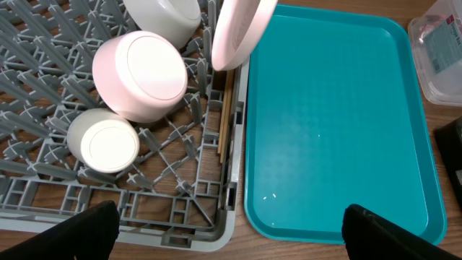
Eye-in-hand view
[request] camera to the white cup at (103, 140) distance pls
Report lengths in centimeters. Use a full sentence.
[reply] Along the camera's viewing axis, the white cup at (103, 140) is 23.6 centimetres out.
[request] To grasp the white cup at (103, 140), what opening width is needed (centimeters)? Use a full sentence.
[reply] In reality, the white cup at (103, 140) is 5.7 centimetres wide.
